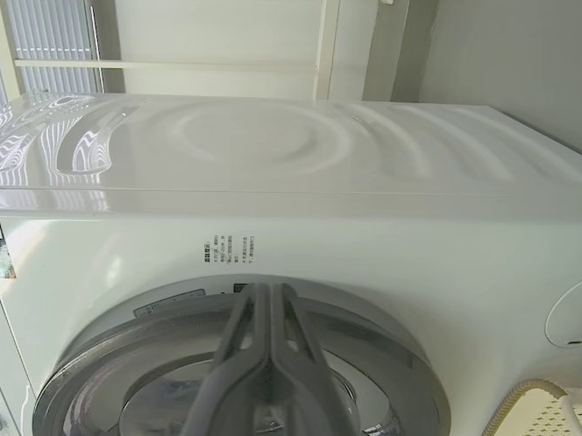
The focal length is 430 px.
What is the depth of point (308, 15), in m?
1.01
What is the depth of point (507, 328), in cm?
43.3
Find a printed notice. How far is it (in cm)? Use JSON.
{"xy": [227, 249], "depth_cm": 37.5}
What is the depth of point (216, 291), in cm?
39.0
